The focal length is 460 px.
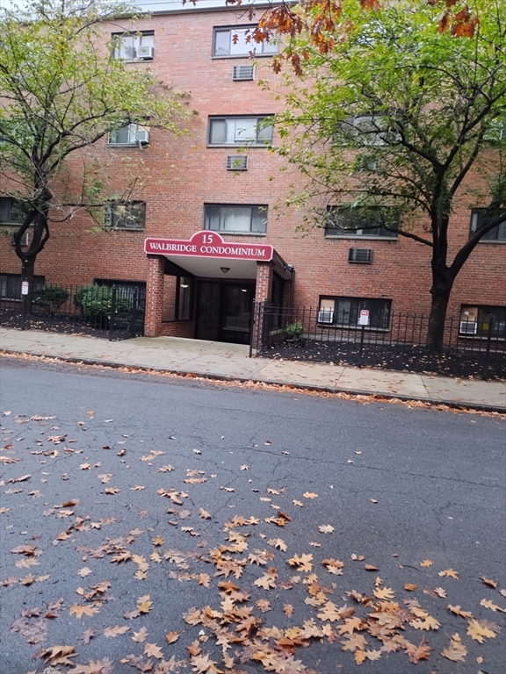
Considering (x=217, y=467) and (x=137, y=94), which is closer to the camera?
(x=217, y=467)

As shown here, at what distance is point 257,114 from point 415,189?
7612mm

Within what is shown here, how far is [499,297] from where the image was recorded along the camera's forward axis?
1501 centimetres

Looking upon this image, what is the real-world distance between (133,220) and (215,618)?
16.9m

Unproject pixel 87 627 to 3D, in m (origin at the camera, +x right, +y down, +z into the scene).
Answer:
(-0.87, 1.52, 2.39)

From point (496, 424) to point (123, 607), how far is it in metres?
6.37

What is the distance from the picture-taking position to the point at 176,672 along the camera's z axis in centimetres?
214

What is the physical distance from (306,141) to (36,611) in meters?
14.8

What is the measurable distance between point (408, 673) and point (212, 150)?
17242mm

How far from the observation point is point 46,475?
4.14 meters

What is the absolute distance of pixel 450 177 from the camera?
38.0ft

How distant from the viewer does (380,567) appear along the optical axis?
9.98 feet

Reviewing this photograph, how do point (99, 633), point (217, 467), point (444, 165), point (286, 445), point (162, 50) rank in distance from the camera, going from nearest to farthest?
point (99, 633)
point (217, 467)
point (286, 445)
point (444, 165)
point (162, 50)

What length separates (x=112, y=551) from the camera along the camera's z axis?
305 centimetres

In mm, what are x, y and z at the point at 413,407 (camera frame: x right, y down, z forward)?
(2801, 1235, 7973)

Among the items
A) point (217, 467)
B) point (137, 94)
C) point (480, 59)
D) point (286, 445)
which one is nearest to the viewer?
point (217, 467)

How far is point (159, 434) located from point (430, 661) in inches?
148

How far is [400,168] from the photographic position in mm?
12734

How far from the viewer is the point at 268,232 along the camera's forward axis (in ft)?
54.4

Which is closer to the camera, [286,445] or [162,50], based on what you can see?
[286,445]

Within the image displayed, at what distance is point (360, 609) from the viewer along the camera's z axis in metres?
2.62

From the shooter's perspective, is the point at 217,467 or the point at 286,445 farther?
the point at 286,445

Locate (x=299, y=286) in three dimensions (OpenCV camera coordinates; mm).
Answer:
(1693, -1819, 16438)
